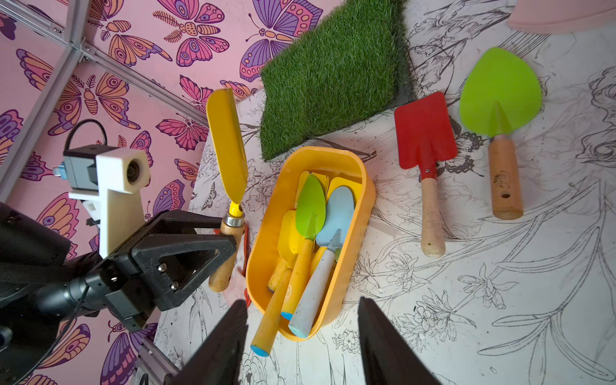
[request] After releasing the red shovel near (426, 141), which way in the camera image should the wrist move to get to the yellow-bladed shovel near (225, 147), left or right?
[reply] Left
[request] Numbering them 1 and 2 from the right in this photo, which gets number 1, the yellow-bladed shovel near (225, 147) or the red shovel near (426, 141)?
[reply] The red shovel
[request] Were both items moved onto the same ray from the camera without changing their distances, which would be the occluded one, the red shovel near (426, 141) or the yellow-bladed shovel near (225, 147)?
[reply] The red shovel
